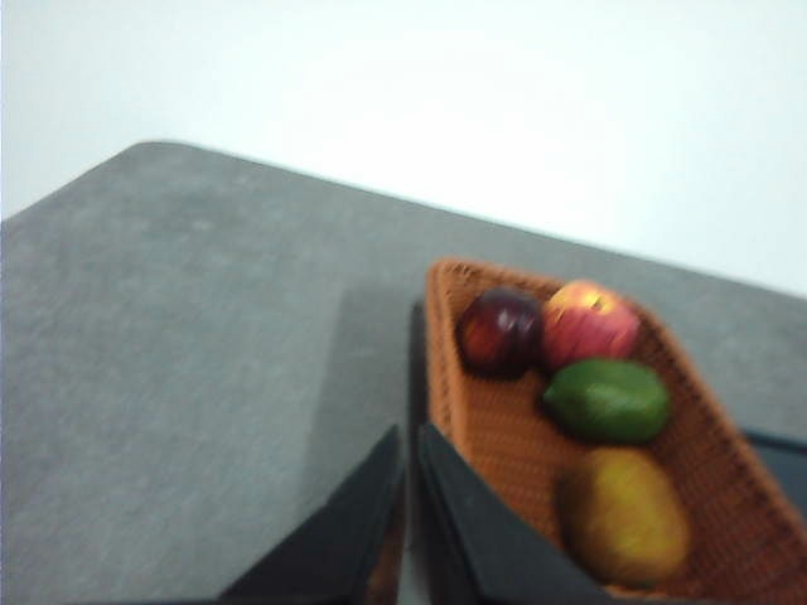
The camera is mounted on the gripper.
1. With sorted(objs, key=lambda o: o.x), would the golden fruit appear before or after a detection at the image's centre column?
after
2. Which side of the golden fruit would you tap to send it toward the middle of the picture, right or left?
right
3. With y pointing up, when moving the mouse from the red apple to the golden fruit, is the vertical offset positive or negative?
negative
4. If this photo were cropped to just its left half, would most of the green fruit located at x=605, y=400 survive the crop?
no
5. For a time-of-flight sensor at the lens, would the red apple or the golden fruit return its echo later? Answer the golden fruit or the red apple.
the red apple
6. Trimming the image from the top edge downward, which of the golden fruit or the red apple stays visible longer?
the golden fruit
